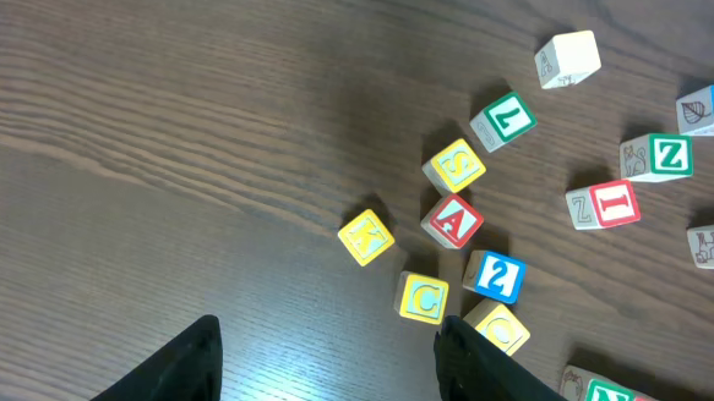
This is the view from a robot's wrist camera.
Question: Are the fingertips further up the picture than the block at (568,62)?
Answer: no

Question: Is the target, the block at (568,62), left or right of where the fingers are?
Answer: right

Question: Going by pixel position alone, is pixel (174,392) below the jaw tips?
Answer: yes

